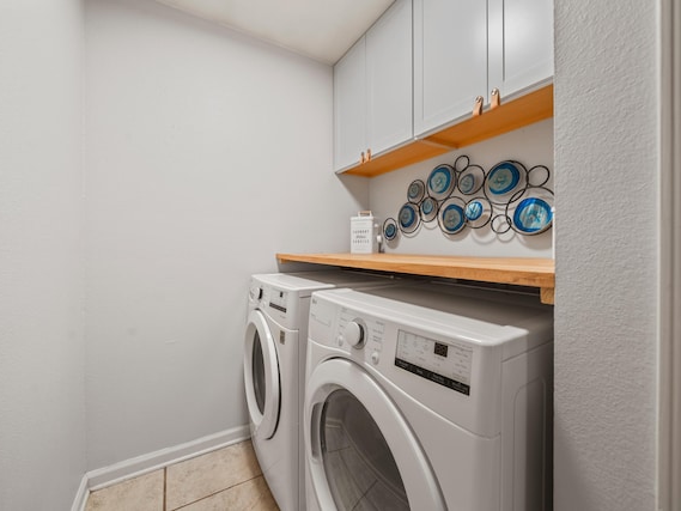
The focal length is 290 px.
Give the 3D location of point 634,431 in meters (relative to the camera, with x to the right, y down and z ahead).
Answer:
(0.42, 0.25, 0.41)

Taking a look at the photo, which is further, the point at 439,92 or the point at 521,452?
the point at 439,92

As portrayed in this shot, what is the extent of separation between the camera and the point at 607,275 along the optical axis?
43cm

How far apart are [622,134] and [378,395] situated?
1.98 feet

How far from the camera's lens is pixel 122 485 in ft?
4.45

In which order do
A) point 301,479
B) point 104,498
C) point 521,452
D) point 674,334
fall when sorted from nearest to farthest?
point 674,334 < point 521,452 < point 301,479 < point 104,498

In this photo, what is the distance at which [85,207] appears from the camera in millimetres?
1319

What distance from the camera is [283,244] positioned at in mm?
1789

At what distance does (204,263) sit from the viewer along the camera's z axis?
156 centimetres

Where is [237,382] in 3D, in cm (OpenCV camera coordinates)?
(-57, 71, 165)

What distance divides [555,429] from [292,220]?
156cm

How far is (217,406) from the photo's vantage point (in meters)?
1.60

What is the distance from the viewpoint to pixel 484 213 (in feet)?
4.41

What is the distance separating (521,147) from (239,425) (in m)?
1.97

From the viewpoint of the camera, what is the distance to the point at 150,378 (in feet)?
4.78

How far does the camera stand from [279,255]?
5.64 feet

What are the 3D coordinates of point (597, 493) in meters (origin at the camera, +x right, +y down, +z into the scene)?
(0.40, 0.37, 0.45)

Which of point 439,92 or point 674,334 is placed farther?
point 439,92

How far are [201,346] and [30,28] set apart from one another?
133 centimetres

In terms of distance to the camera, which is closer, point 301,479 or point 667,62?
point 667,62

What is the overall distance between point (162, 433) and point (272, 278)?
95 cm

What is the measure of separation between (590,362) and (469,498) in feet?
0.94

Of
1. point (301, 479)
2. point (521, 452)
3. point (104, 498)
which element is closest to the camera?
point (521, 452)
